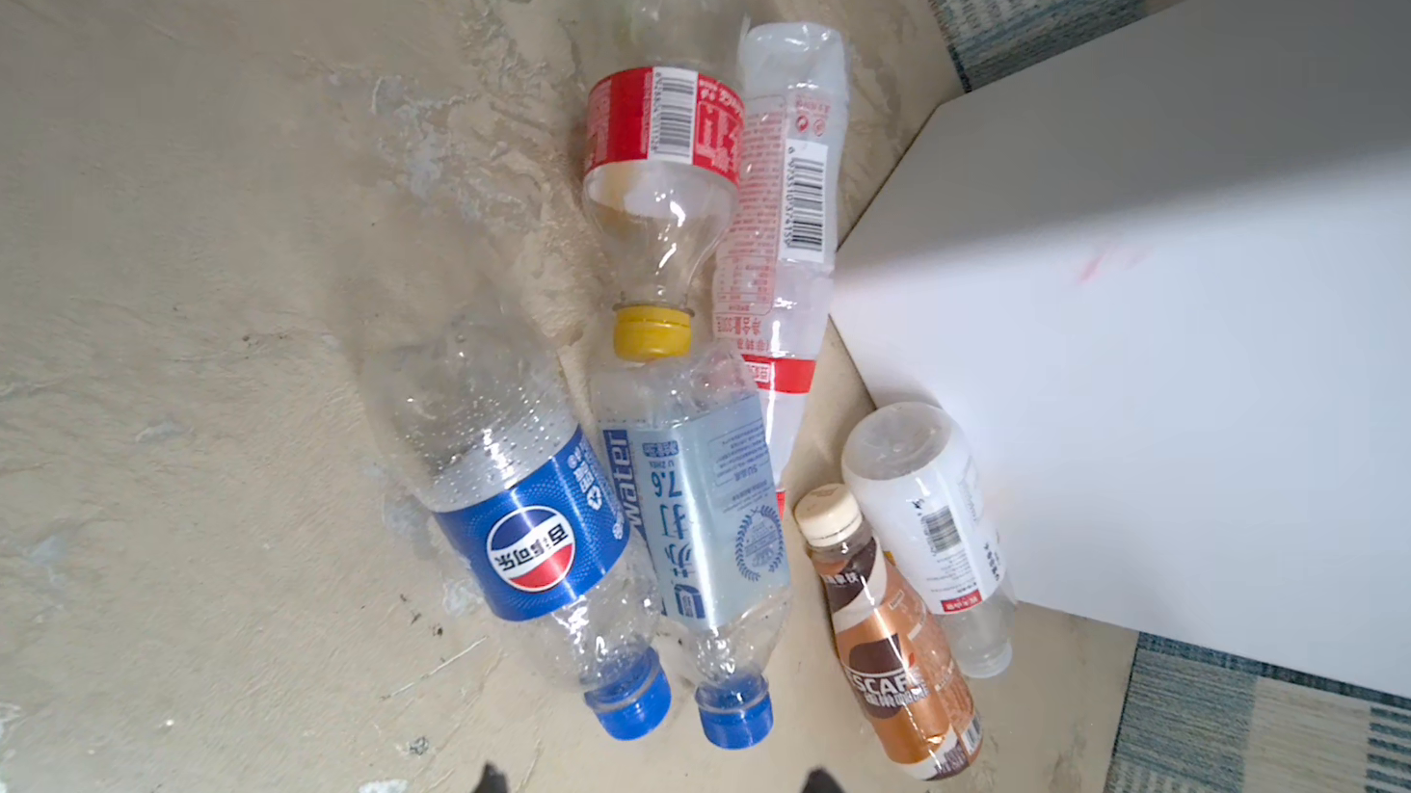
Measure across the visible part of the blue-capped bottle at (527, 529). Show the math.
Physical span ≈ 4.9 cm
Edges: (469, 565), (608, 481)
Apparent span = √((608 − 469)² + (565 − 481)²) = 162 px
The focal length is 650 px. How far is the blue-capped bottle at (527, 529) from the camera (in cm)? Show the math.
Distance = focal length × physical span / apparent span = 650 × 4.9 / 162 = 19.7 cm
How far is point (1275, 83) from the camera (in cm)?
24.5
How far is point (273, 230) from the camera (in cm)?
20.1
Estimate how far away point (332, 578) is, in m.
0.21
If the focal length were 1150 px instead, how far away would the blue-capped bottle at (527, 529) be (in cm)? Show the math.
Distance = focal length × physical span / apparent span = 1150 × 4.9 / 162 = 34.8 cm
